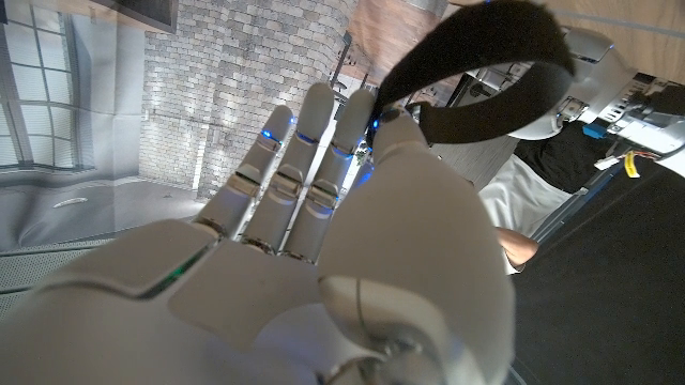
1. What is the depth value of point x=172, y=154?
0.592 m
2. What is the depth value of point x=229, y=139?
0.644 m
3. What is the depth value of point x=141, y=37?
0.433 m
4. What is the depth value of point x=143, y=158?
0.565 m
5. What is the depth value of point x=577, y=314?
1.330 m
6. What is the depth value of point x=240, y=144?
0.666 m
